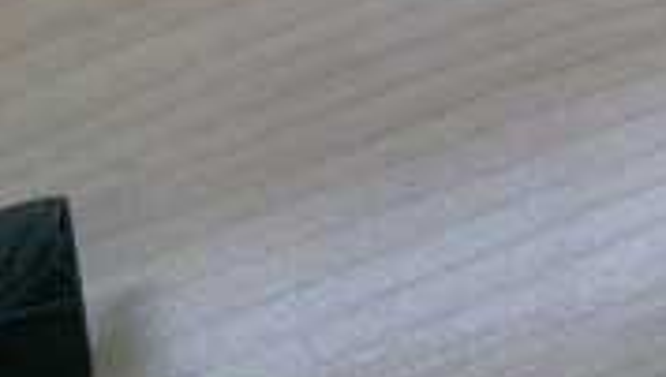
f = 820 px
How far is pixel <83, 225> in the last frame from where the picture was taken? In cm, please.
10.7 centimetres
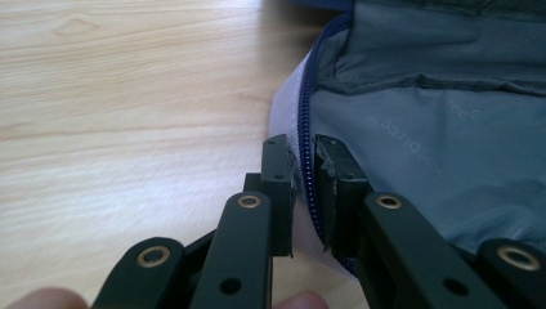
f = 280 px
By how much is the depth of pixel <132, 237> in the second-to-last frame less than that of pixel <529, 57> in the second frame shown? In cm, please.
6.4 centimetres
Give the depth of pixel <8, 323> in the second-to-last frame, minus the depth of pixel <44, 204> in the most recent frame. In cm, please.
-4.1 centimetres
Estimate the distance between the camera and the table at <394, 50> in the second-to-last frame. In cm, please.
11.5 centimetres
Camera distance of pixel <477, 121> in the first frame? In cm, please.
10.9 centimetres
